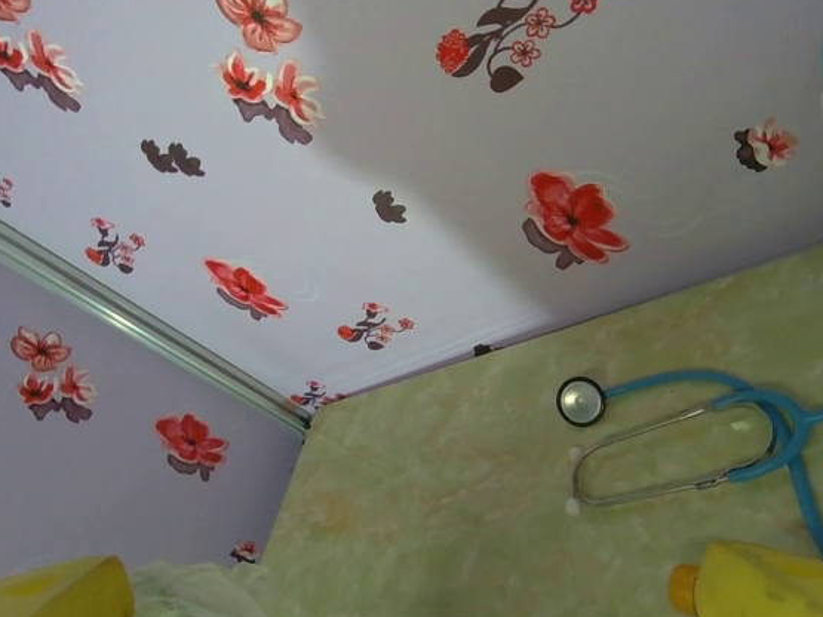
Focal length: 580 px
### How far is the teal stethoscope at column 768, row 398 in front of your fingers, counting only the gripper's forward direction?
around 11.4 inches

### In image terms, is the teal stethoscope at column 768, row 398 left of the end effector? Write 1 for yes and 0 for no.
0

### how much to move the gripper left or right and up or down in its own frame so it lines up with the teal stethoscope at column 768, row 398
right by 10.3 inches, then down by 5.1 inches

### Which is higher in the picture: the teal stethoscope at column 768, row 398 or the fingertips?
the teal stethoscope at column 768, row 398

